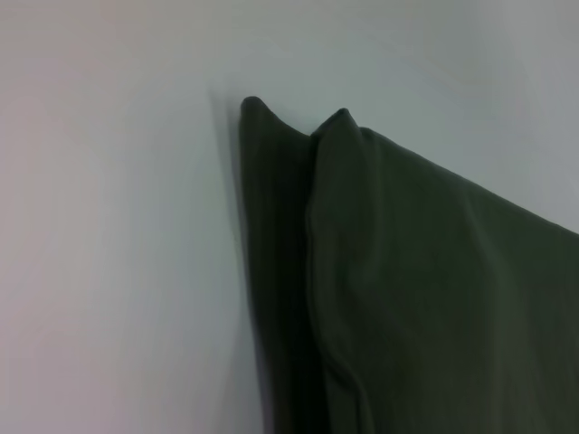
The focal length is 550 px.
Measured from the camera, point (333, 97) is 33 cm away.
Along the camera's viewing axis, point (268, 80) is 29 cm out.
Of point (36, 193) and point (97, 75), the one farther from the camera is point (97, 75).
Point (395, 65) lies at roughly 40 cm from the camera.
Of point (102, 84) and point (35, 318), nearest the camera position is point (35, 318).
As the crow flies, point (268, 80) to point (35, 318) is 18 cm.
